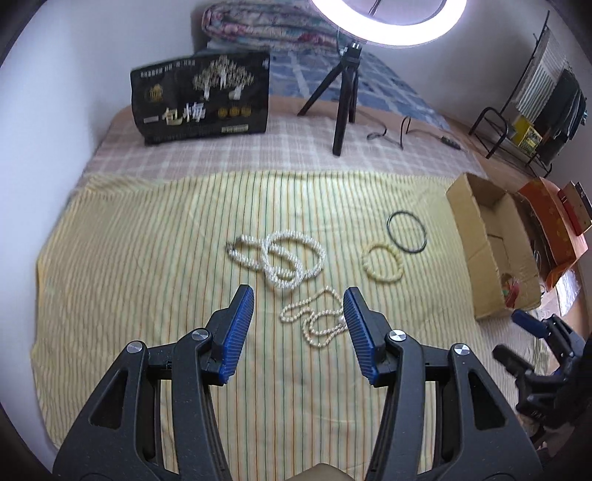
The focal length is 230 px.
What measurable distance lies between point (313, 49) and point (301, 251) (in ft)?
3.39

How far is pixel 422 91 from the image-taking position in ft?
4.56

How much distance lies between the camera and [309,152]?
36.8 cm

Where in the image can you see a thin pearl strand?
(315, 322)

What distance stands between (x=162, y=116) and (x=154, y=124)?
0.02m

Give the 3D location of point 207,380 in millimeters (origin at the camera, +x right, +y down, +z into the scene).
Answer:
(-31, 50, 62)

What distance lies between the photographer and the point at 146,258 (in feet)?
0.74

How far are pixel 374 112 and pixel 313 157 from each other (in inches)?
11.18

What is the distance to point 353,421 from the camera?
0.17 metres

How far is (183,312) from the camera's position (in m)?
0.21

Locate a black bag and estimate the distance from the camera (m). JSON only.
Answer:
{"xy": [202, 98], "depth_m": 0.299}

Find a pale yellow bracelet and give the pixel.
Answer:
(383, 261)

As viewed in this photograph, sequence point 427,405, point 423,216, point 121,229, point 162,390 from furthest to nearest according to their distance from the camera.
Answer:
1. point 423,216
2. point 121,229
3. point 427,405
4. point 162,390

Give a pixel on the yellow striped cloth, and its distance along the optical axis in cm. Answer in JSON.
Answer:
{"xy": [148, 266], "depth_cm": 22.2}

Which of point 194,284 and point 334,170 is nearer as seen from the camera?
point 194,284

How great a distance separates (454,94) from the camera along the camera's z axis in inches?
52.92

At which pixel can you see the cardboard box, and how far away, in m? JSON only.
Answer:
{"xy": [477, 237], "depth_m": 0.273}

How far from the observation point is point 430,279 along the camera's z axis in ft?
0.89

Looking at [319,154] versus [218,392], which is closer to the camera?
[218,392]

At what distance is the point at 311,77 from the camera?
620 mm

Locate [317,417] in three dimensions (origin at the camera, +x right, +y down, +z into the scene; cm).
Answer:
(2.0, 18.5, 17.3)

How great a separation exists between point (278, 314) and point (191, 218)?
0.519 feet

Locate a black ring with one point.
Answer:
(406, 237)
